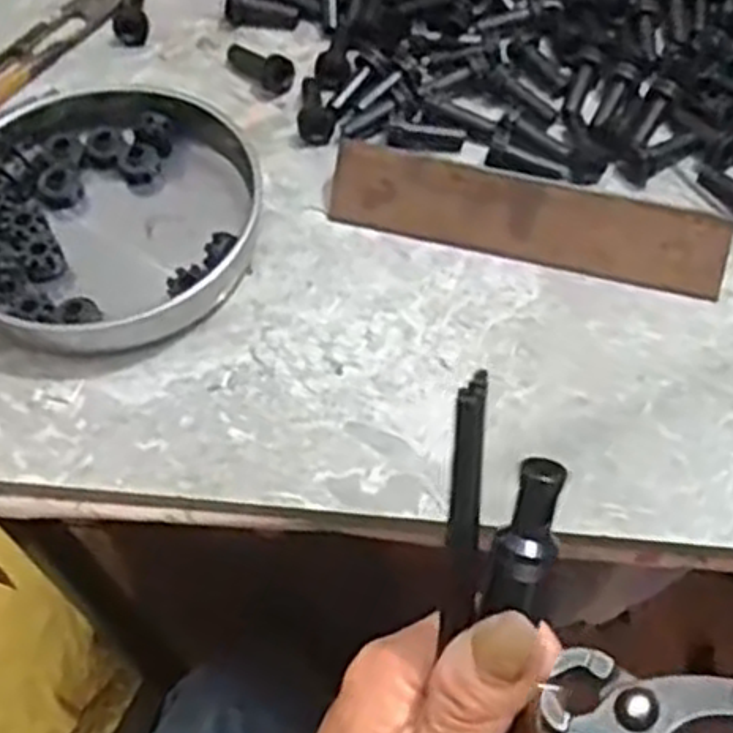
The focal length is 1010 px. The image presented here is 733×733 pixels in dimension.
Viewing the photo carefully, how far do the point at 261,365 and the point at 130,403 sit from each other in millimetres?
58

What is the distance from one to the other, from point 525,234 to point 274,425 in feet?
0.47

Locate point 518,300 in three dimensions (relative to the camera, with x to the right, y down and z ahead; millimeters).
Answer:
(69, -29, 454)

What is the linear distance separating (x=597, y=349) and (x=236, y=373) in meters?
0.16

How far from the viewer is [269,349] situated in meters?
0.45

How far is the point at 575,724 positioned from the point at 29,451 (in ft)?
0.87

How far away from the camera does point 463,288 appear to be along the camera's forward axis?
0.46 metres

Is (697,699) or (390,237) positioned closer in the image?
(697,699)

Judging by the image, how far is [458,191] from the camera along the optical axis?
47.2cm

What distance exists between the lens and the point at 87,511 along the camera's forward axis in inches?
16.84

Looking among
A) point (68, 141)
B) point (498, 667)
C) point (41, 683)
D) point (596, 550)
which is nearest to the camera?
point (498, 667)

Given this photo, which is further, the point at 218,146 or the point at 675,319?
the point at 218,146

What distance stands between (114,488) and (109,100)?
0.21 m

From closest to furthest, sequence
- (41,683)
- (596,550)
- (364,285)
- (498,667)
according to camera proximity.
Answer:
(498,667), (596,550), (364,285), (41,683)

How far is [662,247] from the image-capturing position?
0.44m

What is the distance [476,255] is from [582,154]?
0.07m

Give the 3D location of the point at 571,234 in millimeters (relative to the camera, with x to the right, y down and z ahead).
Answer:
(92, -59, 453)

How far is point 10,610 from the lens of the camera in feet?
2.74

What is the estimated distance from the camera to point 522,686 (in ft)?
0.84

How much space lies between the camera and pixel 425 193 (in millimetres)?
474

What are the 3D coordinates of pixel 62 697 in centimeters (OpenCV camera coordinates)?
(-25.2, 27.6, 85.0)

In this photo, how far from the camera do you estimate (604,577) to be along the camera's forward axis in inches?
37.42

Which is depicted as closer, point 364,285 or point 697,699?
point 697,699
